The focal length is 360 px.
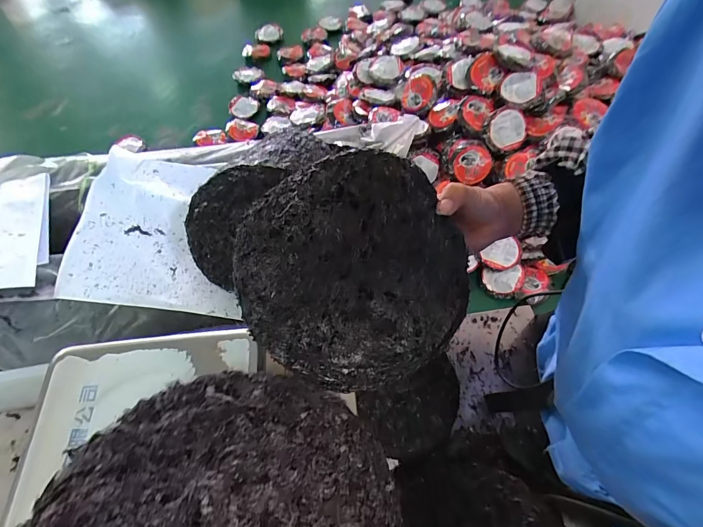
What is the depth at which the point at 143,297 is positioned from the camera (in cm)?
51.5

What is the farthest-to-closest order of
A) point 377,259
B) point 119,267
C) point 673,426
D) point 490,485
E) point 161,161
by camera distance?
point 161,161 → point 119,267 → point 490,485 → point 377,259 → point 673,426

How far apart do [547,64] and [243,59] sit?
1.649 metres

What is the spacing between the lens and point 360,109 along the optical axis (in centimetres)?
170.2

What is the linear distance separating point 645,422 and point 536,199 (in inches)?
9.22

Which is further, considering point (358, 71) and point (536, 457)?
point (358, 71)

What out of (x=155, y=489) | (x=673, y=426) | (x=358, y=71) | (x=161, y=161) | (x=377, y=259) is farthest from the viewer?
(x=358, y=71)

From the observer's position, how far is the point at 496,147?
54.19 inches

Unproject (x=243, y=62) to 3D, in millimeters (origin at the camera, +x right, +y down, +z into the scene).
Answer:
(-642, -1195, 2148)

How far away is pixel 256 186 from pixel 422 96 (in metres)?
1.191

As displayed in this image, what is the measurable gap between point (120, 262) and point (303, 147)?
0.336 meters

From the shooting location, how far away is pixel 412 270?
31.8cm

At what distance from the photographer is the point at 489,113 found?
1405 millimetres

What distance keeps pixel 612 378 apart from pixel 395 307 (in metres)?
0.161

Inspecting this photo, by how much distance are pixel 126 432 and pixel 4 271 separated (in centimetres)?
47.1

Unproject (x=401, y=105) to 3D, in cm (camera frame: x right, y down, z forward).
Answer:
(22.7, -71.3, 163.1)

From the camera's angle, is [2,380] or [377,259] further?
[2,380]

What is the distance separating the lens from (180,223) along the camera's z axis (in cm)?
58.5

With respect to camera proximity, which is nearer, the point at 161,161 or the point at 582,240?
the point at 582,240

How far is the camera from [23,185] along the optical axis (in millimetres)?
646

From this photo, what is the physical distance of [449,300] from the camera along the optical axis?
0.321 metres

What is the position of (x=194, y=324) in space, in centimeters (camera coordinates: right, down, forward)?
(-23.7, 9.2, 54.7)

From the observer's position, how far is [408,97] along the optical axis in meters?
1.616
